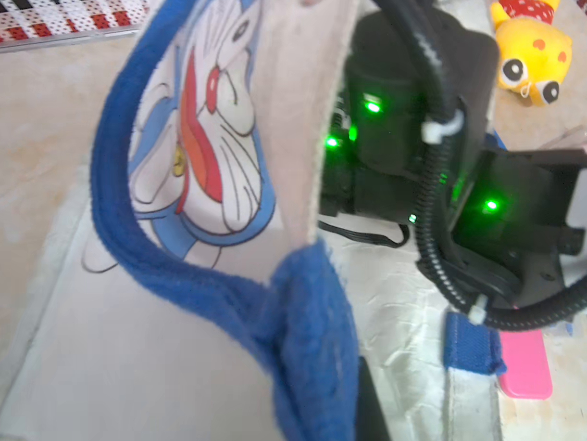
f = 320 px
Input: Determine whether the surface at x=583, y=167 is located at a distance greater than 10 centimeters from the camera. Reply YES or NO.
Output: YES
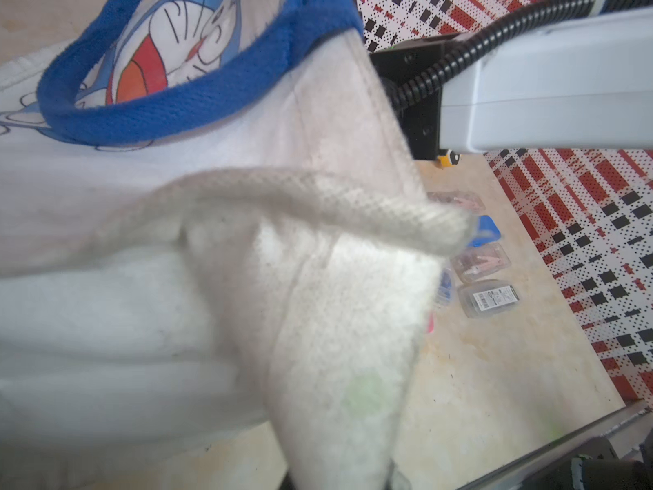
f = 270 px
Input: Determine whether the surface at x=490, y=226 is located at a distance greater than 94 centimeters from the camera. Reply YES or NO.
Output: NO
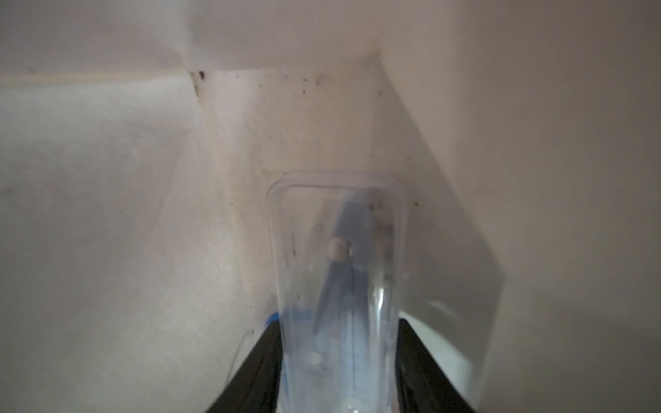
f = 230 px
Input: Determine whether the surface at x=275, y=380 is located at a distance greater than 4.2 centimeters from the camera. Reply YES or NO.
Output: YES
